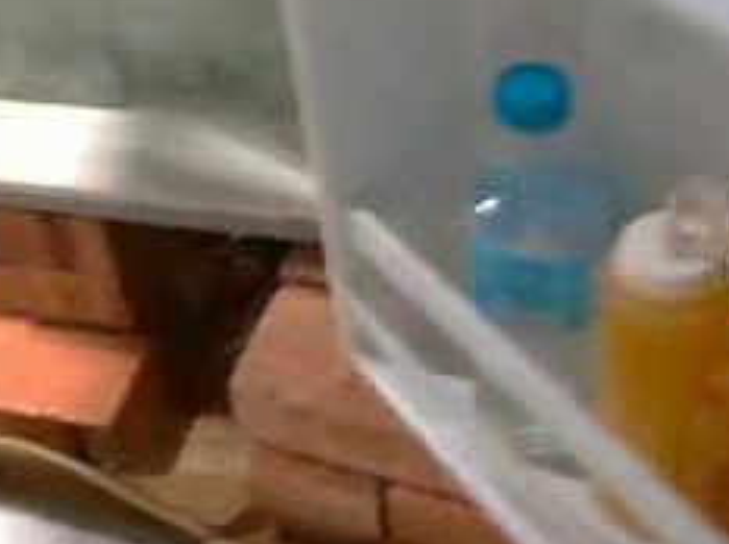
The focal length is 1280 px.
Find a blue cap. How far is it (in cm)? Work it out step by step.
Location: (530, 95)
Endpoints: (492, 98), (570, 98)
Apparent span = 570 - 492 = 78 px
Real span ≈ 3.1 cm
Depth = focal length · real span / apparent span = 1280 · 3.1 / 78 = 50.9 cm
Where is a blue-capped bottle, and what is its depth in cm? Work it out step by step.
Location: (542, 201)
Endpoints: (474, 221), (607, 235)
Apparent span = √((607 - 474)² + (235 - 221)²) = 134 px
Real span ≈ 5.8 cm
Depth = focal length · real span / apparent span = 1280 · 5.8 / 134 = 55.4 cm
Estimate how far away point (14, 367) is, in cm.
102.4
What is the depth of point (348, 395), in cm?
81.1
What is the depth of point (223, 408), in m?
1.040
